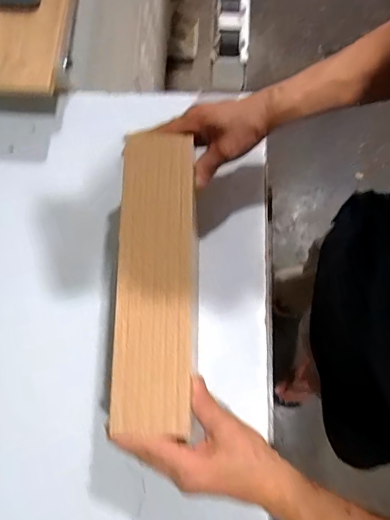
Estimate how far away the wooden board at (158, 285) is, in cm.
43.1
